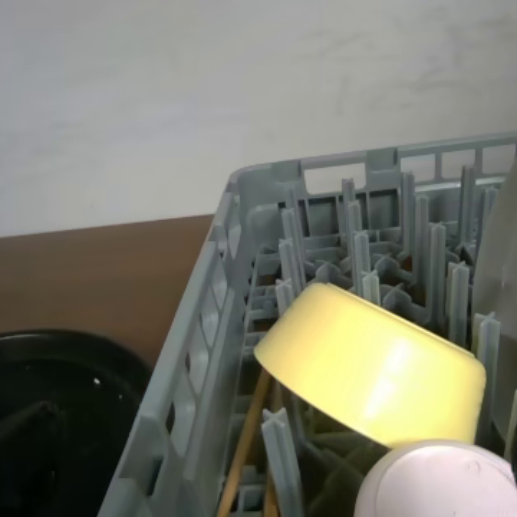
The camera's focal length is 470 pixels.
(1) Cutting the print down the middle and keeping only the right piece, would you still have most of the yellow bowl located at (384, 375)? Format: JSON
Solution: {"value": "yes"}
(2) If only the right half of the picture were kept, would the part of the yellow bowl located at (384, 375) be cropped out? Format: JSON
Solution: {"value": "no"}
